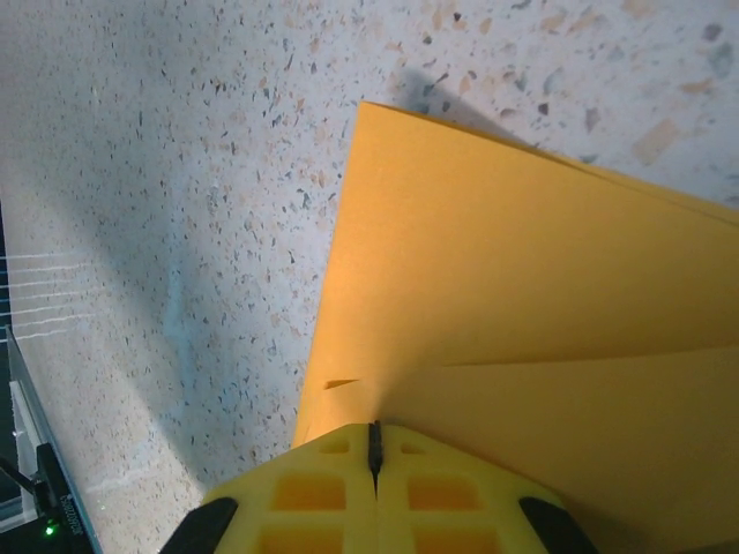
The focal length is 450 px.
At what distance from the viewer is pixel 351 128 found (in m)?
0.09

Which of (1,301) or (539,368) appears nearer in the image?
(539,368)

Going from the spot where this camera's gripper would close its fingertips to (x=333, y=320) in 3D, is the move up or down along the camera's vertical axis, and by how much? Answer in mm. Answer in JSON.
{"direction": "up", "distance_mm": 26}

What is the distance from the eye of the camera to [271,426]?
12.9cm

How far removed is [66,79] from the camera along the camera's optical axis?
0.24 metres

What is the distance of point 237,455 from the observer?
5.79 inches

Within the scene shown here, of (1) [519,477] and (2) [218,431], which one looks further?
(2) [218,431]

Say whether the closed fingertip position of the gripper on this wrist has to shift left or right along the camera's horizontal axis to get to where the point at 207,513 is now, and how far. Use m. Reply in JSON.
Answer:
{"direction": "left", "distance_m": 0.023}

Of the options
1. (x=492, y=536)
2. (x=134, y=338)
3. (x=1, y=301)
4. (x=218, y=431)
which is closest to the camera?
(x=492, y=536)

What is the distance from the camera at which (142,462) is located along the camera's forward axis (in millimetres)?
222

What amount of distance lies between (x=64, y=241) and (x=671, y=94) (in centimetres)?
32.8

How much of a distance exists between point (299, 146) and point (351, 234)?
0.03 metres

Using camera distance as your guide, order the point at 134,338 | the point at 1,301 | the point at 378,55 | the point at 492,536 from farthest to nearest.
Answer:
1. the point at 1,301
2. the point at 134,338
3. the point at 378,55
4. the point at 492,536

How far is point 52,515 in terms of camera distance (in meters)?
0.36

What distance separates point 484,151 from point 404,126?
0.02 metres

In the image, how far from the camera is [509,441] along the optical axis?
0.07m

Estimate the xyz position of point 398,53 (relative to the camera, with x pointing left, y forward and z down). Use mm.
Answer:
(-5, 82, -42)

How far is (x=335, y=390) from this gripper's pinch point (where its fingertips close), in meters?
0.02

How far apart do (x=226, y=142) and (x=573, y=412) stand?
0.11 metres

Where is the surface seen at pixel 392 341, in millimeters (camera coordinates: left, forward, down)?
(-4, 87, 11)

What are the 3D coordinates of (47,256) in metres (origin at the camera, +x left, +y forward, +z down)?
(0.239, 0.330, -0.018)

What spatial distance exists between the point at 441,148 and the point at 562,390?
0.04 meters

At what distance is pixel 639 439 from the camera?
0.191ft

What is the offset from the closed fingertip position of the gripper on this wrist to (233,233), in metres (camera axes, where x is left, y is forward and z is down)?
(0.041, 0.039, -0.049)

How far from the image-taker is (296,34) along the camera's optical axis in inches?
4.00

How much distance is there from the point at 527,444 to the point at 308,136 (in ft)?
0.25

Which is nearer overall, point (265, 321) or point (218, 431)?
point (265, 321)
